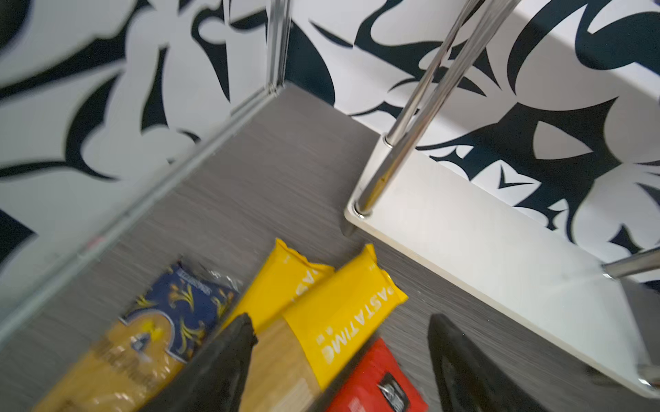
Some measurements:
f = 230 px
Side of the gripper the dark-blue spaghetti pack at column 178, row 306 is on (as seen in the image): left
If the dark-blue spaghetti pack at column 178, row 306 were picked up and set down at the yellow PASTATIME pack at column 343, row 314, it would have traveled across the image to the right.
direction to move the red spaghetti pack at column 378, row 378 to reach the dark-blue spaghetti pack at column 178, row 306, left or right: left
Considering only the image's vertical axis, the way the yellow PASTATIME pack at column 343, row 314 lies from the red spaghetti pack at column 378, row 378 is up.
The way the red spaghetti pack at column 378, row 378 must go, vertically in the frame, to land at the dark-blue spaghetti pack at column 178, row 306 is up.
